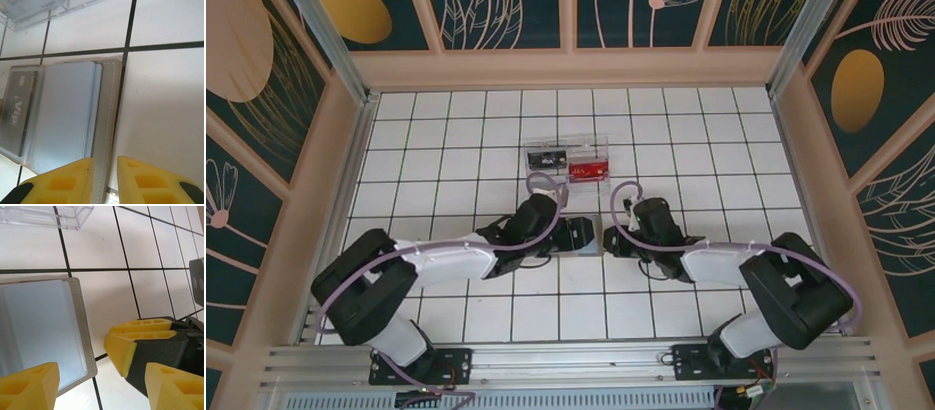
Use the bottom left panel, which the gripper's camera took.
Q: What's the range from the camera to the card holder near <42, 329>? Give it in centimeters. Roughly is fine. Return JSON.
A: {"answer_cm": 14}
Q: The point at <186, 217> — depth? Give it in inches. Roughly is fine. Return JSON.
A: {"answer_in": 17}
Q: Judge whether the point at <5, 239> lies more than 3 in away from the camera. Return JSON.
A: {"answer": true}
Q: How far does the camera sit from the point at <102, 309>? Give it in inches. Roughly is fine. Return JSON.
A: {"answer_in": 8}
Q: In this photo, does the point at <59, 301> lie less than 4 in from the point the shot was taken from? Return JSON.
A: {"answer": false}
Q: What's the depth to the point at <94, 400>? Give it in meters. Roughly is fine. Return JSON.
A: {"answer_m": 0.17}
